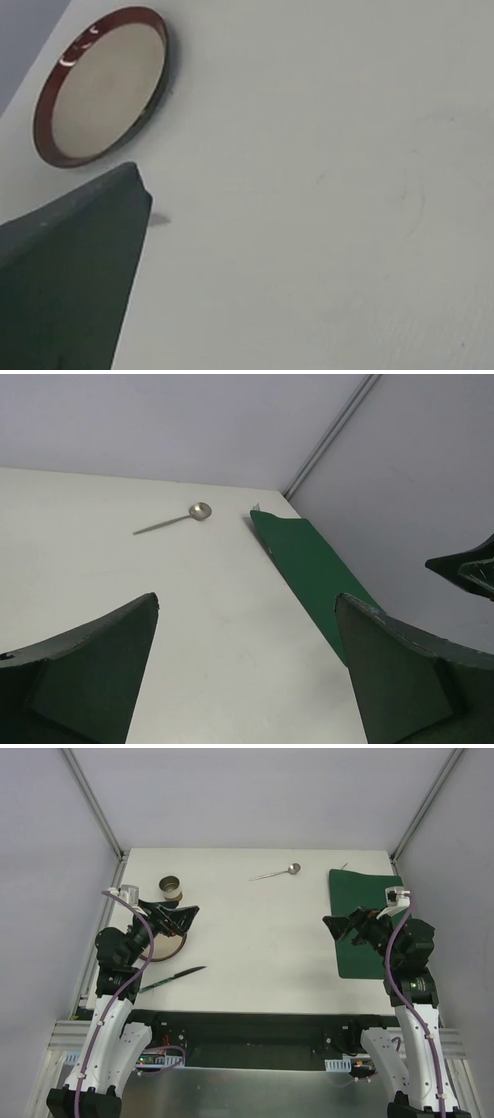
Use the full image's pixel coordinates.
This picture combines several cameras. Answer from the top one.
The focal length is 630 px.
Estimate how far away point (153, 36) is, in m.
0.707
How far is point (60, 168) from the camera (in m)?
0.666
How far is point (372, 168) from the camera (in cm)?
49.4
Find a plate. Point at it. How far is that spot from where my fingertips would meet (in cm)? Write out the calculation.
Where the fingertips would meet: pixel (329, 174), depth ~ 14.9 cm
Plate: pixel (105, 85), depth ~ 71.1 cm
Ahead = object depth - fingertip depth = 71.1 - 14.9 = 56.2 cm
Right of the fingertips ~ -25.9 cm
Down from the fingertips ~ -3.4 cm
Distance = sqrt(ahead**2 + right**2 + down**2) = sqrt(56.2**2 + (-25.9)**2 + (-3.4)**2) = 62.0 cm
